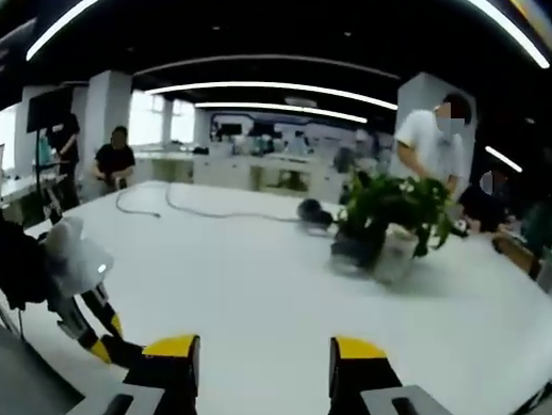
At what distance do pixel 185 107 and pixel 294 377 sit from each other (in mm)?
5582

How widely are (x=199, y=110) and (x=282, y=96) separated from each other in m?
1.925

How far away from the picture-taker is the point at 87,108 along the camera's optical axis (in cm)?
267.8

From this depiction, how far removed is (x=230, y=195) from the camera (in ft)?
3.627

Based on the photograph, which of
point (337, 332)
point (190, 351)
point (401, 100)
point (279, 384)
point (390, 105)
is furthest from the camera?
point (390, 105)

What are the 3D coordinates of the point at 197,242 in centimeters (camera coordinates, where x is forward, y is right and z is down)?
(58.3, -21.3, 9.4)

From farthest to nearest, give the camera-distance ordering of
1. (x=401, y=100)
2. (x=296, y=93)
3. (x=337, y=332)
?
(x=296, y=93)
(x=401, y=100)
(x=337, y=332)

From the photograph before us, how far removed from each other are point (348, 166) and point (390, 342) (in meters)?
3.023

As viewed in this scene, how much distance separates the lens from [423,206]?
1.602 feet

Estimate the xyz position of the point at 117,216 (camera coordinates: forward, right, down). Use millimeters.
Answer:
(692, -587, 19)

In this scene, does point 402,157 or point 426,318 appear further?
point 402,157

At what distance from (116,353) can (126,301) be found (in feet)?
0.452

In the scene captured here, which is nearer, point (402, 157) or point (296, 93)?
point (402, 157)

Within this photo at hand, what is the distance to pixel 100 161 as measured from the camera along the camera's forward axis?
5.587 ft

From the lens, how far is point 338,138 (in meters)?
4.665

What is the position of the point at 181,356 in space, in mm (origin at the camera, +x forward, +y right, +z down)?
(71, -38, 60)

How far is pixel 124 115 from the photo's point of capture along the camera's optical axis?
324.5cm

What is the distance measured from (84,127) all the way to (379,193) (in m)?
4.490

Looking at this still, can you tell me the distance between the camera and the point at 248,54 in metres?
3.120

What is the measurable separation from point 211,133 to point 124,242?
4803mm

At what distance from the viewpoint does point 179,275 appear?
42.7cm

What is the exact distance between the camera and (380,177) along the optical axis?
58.3 cm

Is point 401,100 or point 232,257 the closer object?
point 232,257
